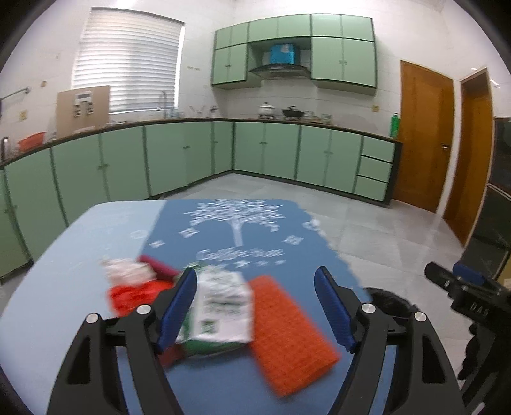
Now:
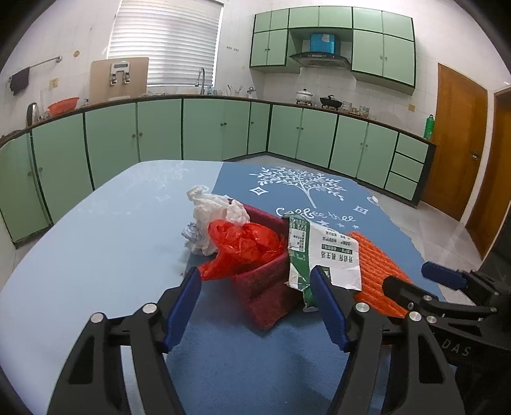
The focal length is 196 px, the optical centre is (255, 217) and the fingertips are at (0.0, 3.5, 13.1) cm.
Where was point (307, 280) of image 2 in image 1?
[191, 334]
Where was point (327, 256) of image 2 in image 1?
[213, 311]
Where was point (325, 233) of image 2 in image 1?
[211, 290]
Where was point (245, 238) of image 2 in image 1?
[138, 300]
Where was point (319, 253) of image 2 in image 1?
[205, 309]
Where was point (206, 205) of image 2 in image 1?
[110, 272]
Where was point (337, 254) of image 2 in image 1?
[224, 308]
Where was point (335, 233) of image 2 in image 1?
[226, 286]
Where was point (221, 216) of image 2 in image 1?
[122, 280]
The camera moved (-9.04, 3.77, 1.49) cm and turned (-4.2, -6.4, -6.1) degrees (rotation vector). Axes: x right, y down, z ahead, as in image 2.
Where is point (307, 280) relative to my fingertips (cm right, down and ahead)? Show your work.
Match in image 1: (191, 334)
Lens distortion: too large to triangulate
Estimated depth ≈ 13.6 cm
Right of the camera ≈ 3.8 cm
Down from the camera ≈ 4.7 cm
From the fingertips = (right, down, depth) − fingertips = (3.8, 4.7, 13.6) − (0.0, 3.5, 13.1) = (3.8, 1.2, 0.5) cm
Would closing now pinch that exact spot? maybe
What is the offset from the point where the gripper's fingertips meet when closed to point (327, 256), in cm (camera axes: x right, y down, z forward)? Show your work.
Match in image 1: (213, 311)
Lens distortion: too large to triangulate
Estimated depth ≈ 15.7 cm
Right of the camera ≈ 6.1 cm
Down from the camera ≈ 3.4 cm
From the fingertips = (right, down, depth) − fingertips = (6.1, 3.4, 15.7) − (0.0, 3.5, 13.1) = (6.1, -0.1, 2.6) cm
Would closing now pinch that exact spot? no
